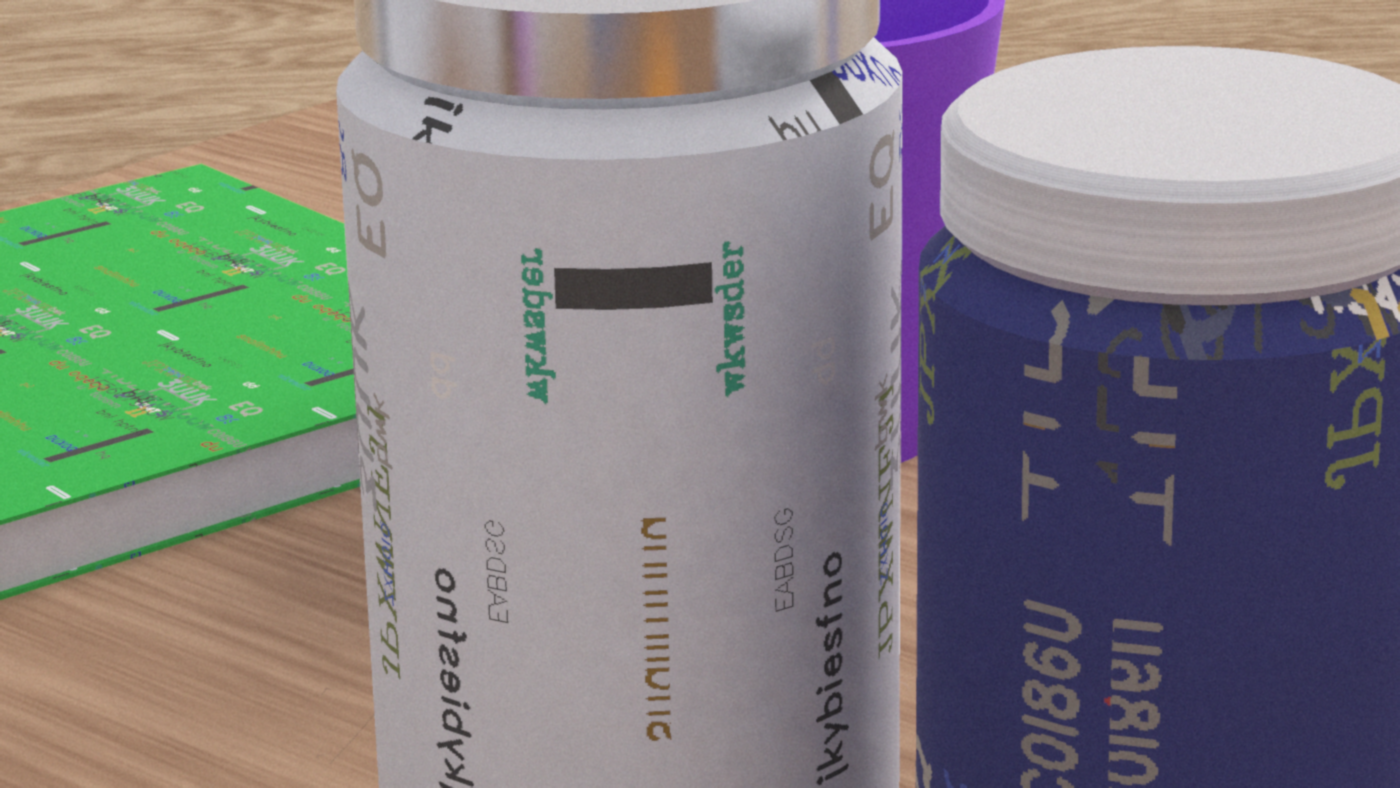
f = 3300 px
point column 1236, row 503 z distance from camera: 385 mm
depth of point column 560, row 623: 438 mm
point column 1068, row 40 depth (from camera): 3601 mm
which nearer point column 151, row 63 vs point column 380, row 139: point column 380, row 139
camera range to point column 749, row 733: 447 mm
camera depth of point column 327, row 130: 869 mm
3D dist point column 1236, row 503 to point column 327, row 130: 517 mm
